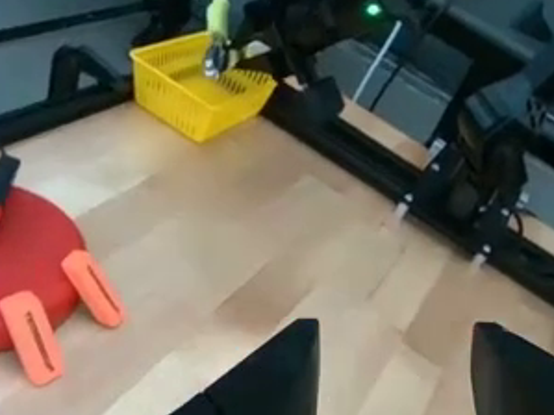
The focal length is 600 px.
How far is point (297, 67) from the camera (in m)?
0.584
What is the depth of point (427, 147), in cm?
87.3
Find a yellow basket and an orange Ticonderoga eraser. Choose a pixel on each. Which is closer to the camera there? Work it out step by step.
Yellow basket: at (189, 102), depth ≈ 61.4 cm
Orange Ticonderoga eraser: at (28, 326), depth ≈ 37.6 cm
Comparison: 37.6 < 61.4
Closer to the camera: orange Ticonderoga eraser
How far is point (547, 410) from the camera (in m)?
0.074
